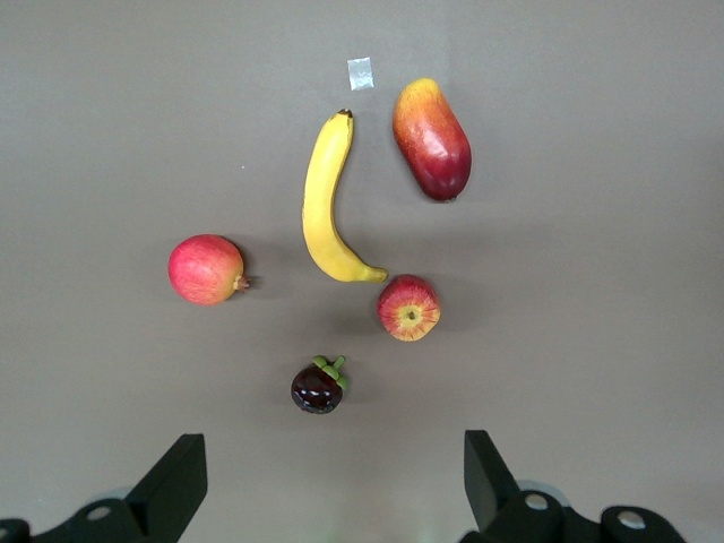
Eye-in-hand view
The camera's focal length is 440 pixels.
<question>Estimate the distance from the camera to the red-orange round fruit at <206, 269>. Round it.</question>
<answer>45 cm.</answer>
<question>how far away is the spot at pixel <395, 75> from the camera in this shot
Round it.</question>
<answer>46 cm.</answer>
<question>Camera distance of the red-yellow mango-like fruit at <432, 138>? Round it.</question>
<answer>42 cm.</answer>
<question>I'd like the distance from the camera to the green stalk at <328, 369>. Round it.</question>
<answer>52 cm.</answer>
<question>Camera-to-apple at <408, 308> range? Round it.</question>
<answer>46 cm.</answer>
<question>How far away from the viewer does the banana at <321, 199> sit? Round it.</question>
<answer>46 cm.</answer>
